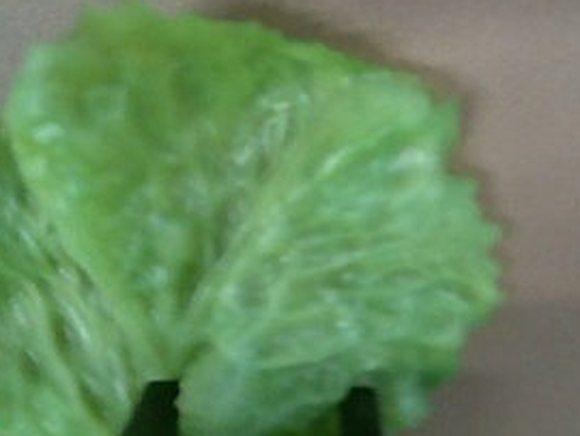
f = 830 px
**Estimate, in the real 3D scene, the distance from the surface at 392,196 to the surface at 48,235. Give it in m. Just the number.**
0.058

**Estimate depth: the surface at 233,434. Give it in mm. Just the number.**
141

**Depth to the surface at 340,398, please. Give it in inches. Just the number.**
5.7

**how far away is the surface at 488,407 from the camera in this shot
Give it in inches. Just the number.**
6.3

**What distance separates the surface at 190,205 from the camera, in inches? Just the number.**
5.3

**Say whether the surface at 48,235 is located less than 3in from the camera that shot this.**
no

